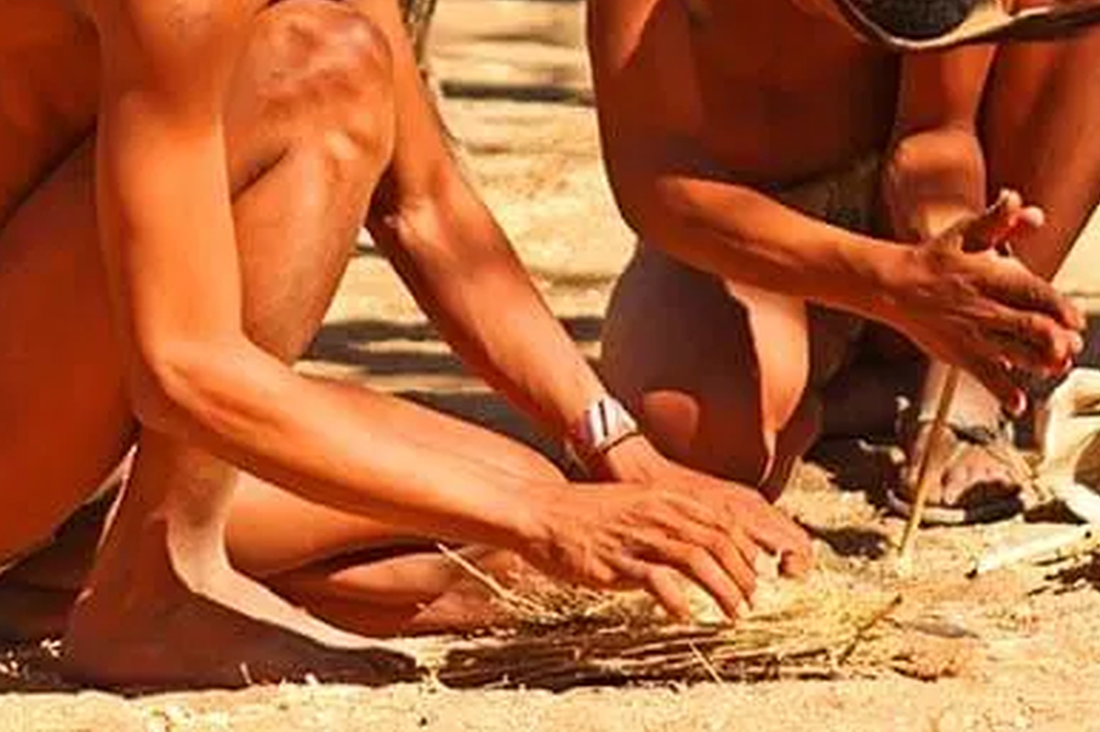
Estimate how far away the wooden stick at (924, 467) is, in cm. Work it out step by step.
Opposite edges: (947, 364), (902, 573)
Actual size ≈ 22.0 cm
Size in the image = √((947 − 902)² + (573 − 364)²) = 214 px
Focal length ≈ 7160 px
Depth = focal length × actual size / size in the image = 7160 × 22.0 / 214 = 736.1 cm
